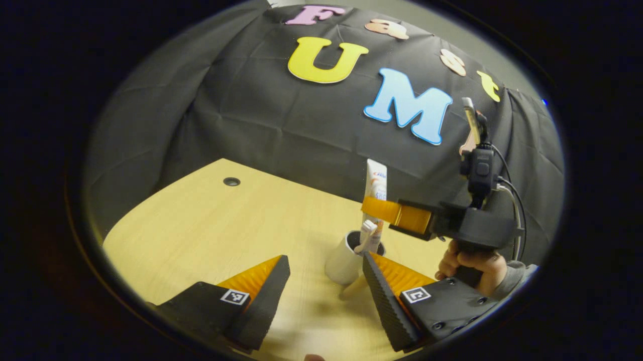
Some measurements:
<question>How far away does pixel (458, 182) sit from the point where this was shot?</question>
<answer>0.581 meters</answer>
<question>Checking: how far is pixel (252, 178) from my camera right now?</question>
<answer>0.561 meters</answer>
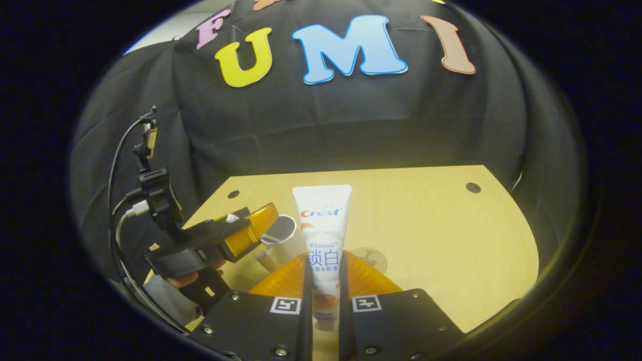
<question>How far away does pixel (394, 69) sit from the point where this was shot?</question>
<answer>0.385 meters</answer>
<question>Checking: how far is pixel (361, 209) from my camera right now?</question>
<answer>0.427 meters</answer>
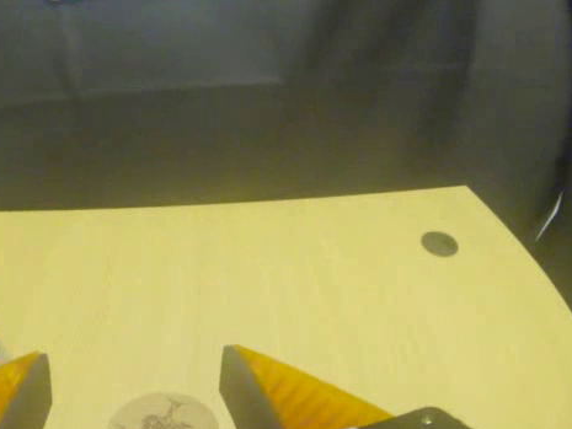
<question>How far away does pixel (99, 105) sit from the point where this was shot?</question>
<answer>0.523 meters</answer>
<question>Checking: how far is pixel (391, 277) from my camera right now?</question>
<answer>0.460 meters</answer>
